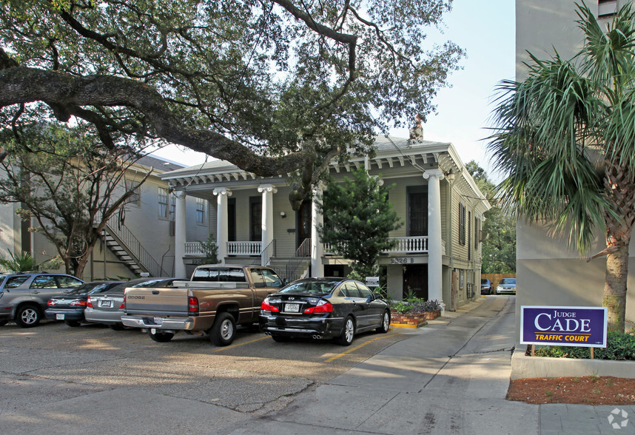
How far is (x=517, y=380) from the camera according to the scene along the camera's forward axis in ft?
23.4

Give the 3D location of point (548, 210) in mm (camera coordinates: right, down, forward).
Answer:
(3836, -117, 7988)

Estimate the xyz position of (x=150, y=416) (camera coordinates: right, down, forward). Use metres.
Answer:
(-1.91, 2.28, 5.52)

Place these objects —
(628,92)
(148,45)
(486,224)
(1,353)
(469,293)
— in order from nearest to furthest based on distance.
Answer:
1. (628,92)
2. (1,353)
3. (148,45)
4. (469,293)
5. (486,224)

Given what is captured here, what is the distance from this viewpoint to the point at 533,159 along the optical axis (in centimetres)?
773

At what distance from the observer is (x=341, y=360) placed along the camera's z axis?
8922 millimetres

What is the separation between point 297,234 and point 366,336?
11738 millimetres

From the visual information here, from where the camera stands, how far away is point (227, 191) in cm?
2359

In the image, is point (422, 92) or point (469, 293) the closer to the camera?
point (422, 92)

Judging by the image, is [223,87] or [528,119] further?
[223,87]

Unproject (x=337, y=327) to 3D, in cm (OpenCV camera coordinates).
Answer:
(42, 226, 991)

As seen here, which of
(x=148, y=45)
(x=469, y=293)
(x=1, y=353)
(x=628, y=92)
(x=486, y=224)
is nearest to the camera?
(x=628, y=92)

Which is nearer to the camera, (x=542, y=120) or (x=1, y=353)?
(x=542, y=120)

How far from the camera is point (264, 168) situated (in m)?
10.6

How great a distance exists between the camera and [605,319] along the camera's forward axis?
6.91m

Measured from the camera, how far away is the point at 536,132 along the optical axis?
7.42 metres

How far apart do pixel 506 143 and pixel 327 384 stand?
471cm

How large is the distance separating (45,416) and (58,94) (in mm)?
6397

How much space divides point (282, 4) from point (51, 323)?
1133 centimetres

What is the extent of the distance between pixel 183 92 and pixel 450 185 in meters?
12.2

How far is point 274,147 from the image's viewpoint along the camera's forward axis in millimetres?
14359

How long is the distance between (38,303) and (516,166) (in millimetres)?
13005

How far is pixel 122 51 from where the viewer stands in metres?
12.4
